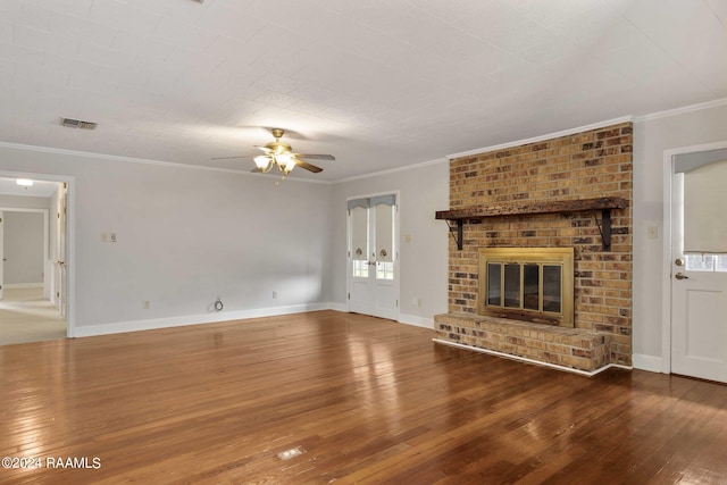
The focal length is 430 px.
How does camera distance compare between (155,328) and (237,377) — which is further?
(155,328)

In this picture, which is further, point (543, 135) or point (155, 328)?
point (155, 328)

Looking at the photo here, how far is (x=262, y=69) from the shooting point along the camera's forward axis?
3076 millimetres

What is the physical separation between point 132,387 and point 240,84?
8.69ft

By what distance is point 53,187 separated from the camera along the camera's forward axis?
877 cm

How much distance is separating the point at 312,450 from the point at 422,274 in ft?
13.9

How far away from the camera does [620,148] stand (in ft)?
14.1

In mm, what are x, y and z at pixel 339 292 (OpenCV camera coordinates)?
(-460, 942, 8180)

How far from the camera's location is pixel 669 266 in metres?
4.04

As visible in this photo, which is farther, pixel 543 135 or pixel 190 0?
pixel 543 135

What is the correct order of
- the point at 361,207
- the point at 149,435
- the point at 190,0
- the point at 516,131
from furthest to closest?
1. the point at 361,207
2. the point at 516,131
3. the point at 149,435
4. the point at 190,0

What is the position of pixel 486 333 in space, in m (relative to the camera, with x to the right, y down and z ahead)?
(1.38, 1.02, 4.86)

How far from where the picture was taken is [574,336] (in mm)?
4145

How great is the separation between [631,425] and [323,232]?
610 cm

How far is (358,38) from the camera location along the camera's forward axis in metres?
2.61

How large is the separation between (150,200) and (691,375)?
22.2 ft

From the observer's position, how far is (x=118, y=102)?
3779 mm

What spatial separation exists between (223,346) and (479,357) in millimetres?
2968

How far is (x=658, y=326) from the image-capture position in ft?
13.5

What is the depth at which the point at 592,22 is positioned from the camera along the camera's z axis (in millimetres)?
2441

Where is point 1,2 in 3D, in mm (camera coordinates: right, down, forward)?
(-1869, -1238, 2242)

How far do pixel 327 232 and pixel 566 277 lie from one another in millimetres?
4678

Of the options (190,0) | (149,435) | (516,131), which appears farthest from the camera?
(516,131)
